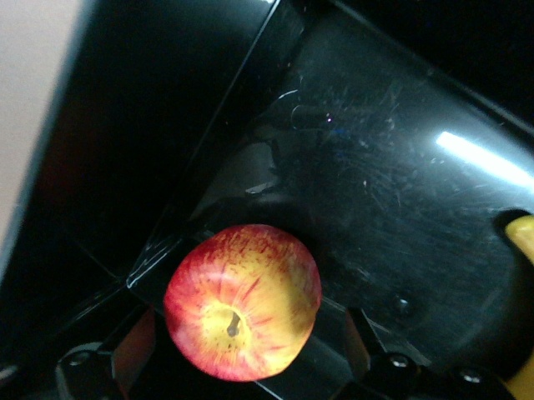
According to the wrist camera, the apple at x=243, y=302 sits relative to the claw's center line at 1.0 in up.
